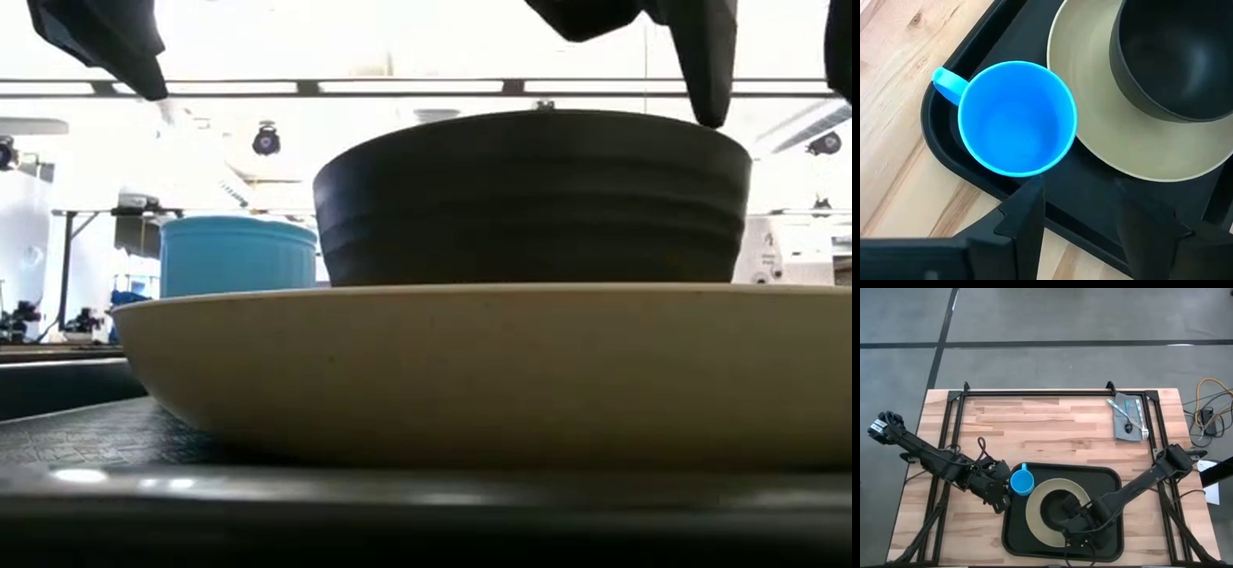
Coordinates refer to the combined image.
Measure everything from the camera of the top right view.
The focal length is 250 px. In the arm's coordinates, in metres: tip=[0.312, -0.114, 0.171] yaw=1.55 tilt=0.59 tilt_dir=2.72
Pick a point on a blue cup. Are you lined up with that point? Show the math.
Blue cup: at (1015, 116)
Spot straight below the gripper: (1026, 189)
Offset right in the picture: about -0.015 m
Offset up in the picture: about 0.078 m
Picture right, in the arm's axes = (cos(yaw), sin(yaw)) = (cos(1.55), sin(1.55)) = (0.021, 1.000)
Picture up, in the arm's axes = (-sin(yaw), cos(yaw)) = (-1.000, 0.021)
Move = offset right * picture right + offset up * picture up = -0.015 * (0.021, 1.000) + 0.078 * (-1.000, 0.021) = (-0.078, -0.013) m
Goal = tip + move = (0.312, -0.114) + (-0.078, -0.013) = (0.234, -0.127) m
Length of the move = sqrt((-0.078)^2 + (-0.013)^2) = 0.079 m
Lined up (within 0.02 m)? 0.079 >= 0.02, so no
